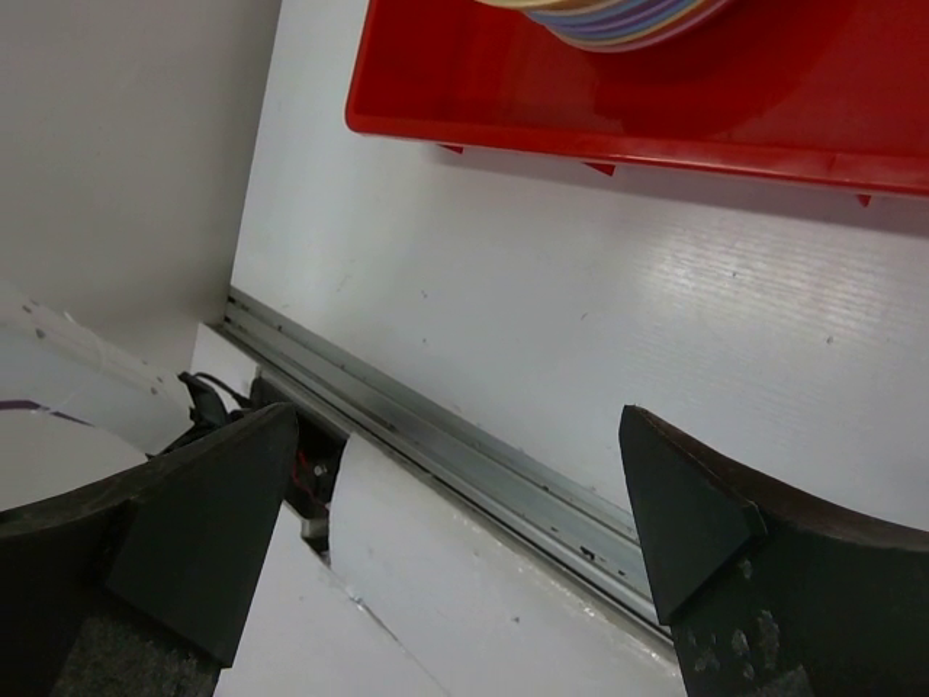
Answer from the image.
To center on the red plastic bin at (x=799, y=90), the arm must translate right.
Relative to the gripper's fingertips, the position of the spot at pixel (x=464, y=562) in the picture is lower.
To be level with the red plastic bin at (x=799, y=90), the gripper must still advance 8.4 inches.
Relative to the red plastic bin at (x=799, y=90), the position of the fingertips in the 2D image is lower.
